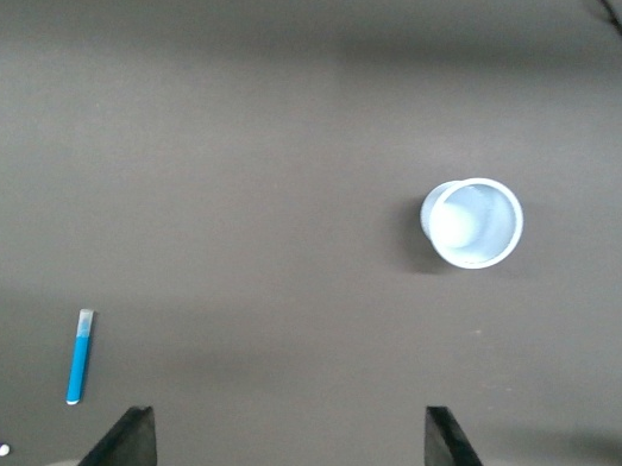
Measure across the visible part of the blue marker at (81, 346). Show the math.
Physical size ≈ 13.3 cm
Edge pixels: (72, 405), (87, 310)
Size in the image = √((87 − 72)² + (405 − 310)²) = 96 px
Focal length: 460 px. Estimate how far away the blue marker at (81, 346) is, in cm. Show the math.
Distance = focal length × physical size / size in the image = 460 × 13.3 / 96 = 63.7 cm
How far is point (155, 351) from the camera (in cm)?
60.2
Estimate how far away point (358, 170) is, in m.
0.55
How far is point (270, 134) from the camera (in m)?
0.55
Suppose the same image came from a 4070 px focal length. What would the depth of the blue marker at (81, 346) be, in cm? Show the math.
Distance = focal length × physical size / size in the image = 4070 × 13.3 / 96 = 563.9 cm
